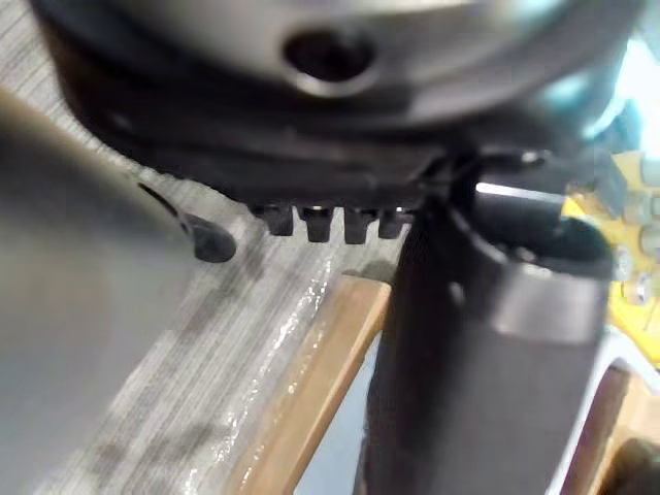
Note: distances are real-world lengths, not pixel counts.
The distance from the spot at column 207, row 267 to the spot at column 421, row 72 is 0.594 m.
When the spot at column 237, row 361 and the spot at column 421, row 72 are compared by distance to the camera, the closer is the spot at column 421, row 72.
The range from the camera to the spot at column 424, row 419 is 0.056 m.
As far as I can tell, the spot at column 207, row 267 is 0.574 m from the camera.
